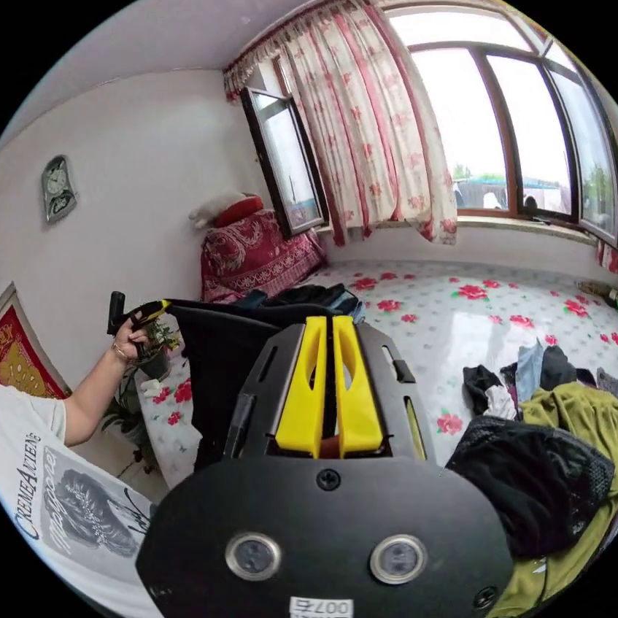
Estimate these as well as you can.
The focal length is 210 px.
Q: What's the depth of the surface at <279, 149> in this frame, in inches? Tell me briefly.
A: From where the picture was taken, the surface at <279, 149> is about 67.8 in away.
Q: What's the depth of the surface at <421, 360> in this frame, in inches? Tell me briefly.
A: From where the picture was taken, the surface at <421, 360> is about 34.0 in away.
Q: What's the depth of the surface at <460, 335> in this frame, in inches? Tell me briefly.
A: From where the picture was taken, the surface at <460, 335> is about 36.0 in away.
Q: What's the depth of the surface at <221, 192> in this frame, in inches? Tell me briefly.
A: From where the picture was taken, the surface at <221, 192> is about 72.3 in away.
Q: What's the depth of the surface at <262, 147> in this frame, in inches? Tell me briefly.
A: From where the picture was taken, the surface at <262, 147> is about 61.3 in away.
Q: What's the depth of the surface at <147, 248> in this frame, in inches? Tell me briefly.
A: From where the picture was taken, the surface at <147, 248> is about 57.5 in away.
